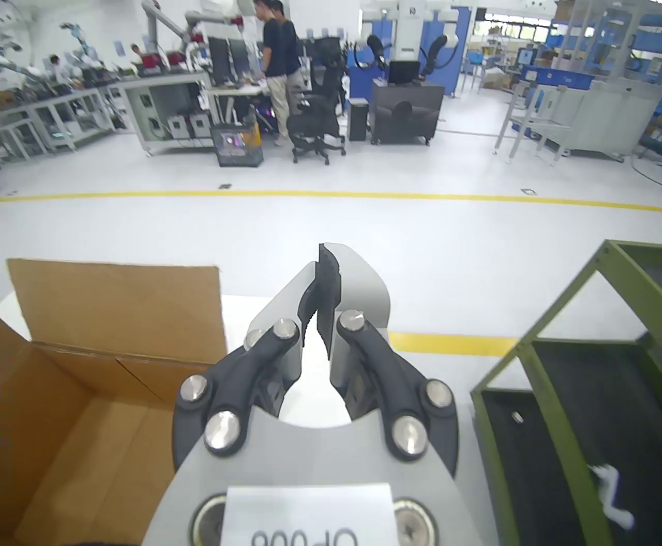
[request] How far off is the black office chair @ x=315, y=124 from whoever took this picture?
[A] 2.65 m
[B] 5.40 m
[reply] [A] 2.65 m
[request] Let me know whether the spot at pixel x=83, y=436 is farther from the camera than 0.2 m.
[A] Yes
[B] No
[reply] [A] Yes
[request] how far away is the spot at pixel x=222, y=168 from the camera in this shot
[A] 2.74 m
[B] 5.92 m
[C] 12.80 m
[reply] [A] 2.74 m
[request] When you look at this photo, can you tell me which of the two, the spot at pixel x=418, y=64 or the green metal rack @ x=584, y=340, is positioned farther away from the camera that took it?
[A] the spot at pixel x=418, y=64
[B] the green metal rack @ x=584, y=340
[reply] [A] the spot at pixel x=418, y=64
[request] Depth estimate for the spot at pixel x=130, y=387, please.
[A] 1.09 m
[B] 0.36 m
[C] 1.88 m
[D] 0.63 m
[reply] [B] 0.36 m
